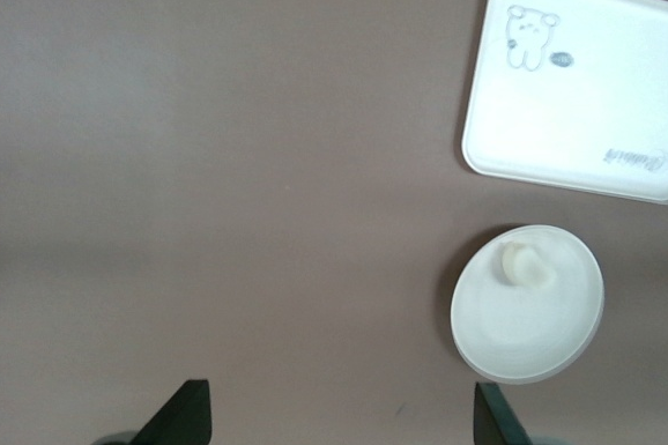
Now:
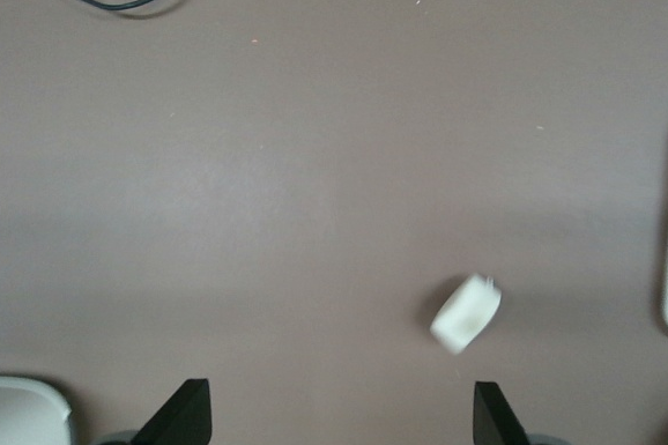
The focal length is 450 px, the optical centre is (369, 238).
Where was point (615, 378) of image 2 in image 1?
[420, 205]
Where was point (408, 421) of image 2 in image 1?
[239, 234]
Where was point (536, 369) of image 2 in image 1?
[355, 193]
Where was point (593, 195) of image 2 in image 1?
[413, 40]
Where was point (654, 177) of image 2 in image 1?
[465, 30]
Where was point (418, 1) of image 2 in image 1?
out of view
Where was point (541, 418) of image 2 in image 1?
[357, 237]
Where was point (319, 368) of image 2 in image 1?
[155, 180]
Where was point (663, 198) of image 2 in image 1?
[471, 50]
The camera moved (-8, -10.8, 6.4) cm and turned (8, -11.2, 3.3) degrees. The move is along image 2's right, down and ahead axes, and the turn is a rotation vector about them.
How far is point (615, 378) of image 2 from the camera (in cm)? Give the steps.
Match in image 1: (420, 205)
Lens distortion: small
Corrected for the turn = (420, 205) rotated by (-8, 11.2, -3.3) degrees = (512, 262)
Disparity in y = 262 - 378 = -116 px
Pixels from centre = 262 - 238 = 24 px
Depth = (focal length * move down - pixels from centre * move ahead) / disparity = (450 * (-10.8) - 24 * 6.4) / (-116) = (-4860 - 153.6) / (-116) = -5013.6 / (-116) = 43.2 cm
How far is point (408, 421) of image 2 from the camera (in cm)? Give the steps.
Match in image 1: (239, 234)
Lens distortion: small
Corrected for the turn = (239, 234) rotated by (-8, 11.2, -3.3) degrees = (331, 301)
Disparity in y = 301 - 421 = -120 px
Pixels from centre = 301 - 238 = 63 px
Depth = (focal length * move down - pixels from centre * move ahead) / disparity = (450 * (-10.8) - 63 * 6.4) / (-120) = (-4860 - 403.2) / (-120) = -5263.2 / (-120) = 43.9 cm
